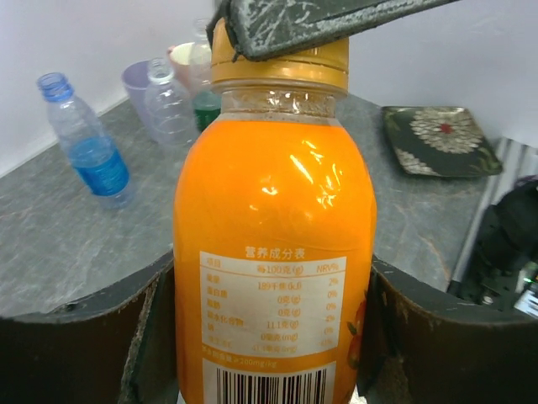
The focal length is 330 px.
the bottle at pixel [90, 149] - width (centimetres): 5.8
